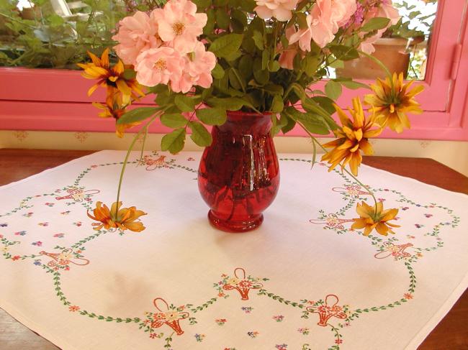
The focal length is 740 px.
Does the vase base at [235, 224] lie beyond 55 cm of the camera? Yes.
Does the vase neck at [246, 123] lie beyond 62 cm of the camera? Yes.
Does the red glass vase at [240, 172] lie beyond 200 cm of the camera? No.
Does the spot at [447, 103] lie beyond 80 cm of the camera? Yes.
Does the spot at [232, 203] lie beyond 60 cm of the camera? Yes.
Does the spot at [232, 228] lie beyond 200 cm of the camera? No.
